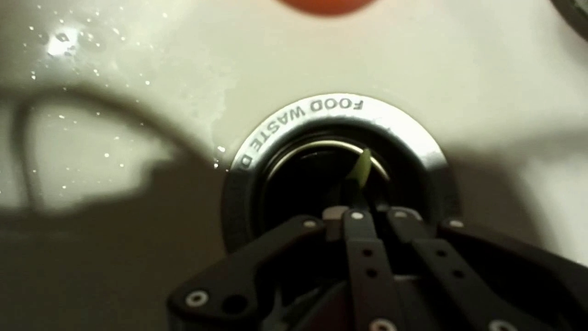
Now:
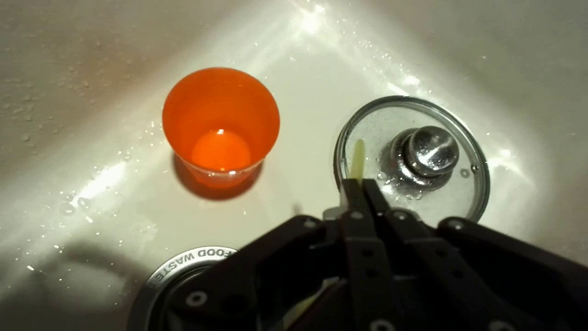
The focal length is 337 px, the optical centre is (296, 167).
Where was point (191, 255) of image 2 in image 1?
[300, 110]
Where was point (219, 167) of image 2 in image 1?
out of view
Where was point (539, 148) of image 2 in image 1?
out of view
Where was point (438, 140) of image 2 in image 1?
out of view
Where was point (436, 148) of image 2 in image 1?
out of view
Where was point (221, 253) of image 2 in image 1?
[347, 105]
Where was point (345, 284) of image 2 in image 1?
on the gripper
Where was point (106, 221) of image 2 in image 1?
[154, 58]
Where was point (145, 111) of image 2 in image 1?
out of view
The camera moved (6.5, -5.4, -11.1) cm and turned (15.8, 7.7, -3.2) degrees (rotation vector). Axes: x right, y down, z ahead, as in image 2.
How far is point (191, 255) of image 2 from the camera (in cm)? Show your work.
In image 1: (300, 110)
Lens distortion: small
Corrected for the turn = (300, 110) rotated by (-15.8, -7.7, 3.2) degrees = (255, 203)
Disparity in x = 255 - 191 = 64 px
Pixels from centre = 255 - 296 = -41 px
Depth = (focal length · move right - pixels from centre · move ahead) / disparity = (337 · 6.5 - (-41) · (-11.1)) / 64 = (2190.5 - 455.1) / 64 = 1735.4 / 64 = 27.1 cm
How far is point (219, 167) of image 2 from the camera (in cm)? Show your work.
In image 1: out of view, so can't triangulate
Depth ≈ 29.4 cm
